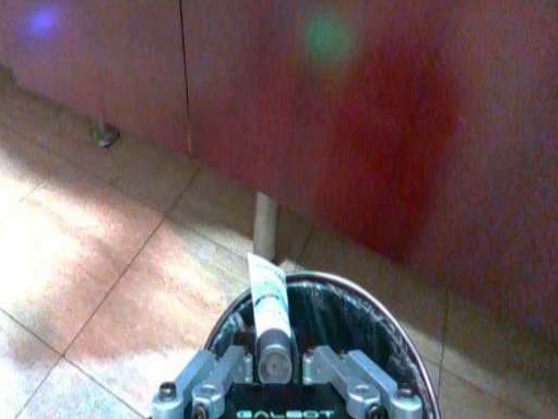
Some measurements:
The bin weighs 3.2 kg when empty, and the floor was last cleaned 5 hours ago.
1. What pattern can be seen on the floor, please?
A grid of tile lines
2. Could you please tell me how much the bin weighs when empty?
3.2 kg
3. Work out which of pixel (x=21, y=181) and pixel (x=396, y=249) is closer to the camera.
pixel (x=396, y=249)
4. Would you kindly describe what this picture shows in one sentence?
A robot gripper holds a white tube over a round, dark bin on a tiled floor, beside a reddish panel.
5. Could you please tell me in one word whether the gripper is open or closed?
Closed
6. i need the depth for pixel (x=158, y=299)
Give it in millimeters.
680
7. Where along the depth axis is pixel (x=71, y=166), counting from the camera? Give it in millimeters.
858
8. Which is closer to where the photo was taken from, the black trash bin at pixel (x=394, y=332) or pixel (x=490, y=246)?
black trash bin at pixel (x=394, y=332)
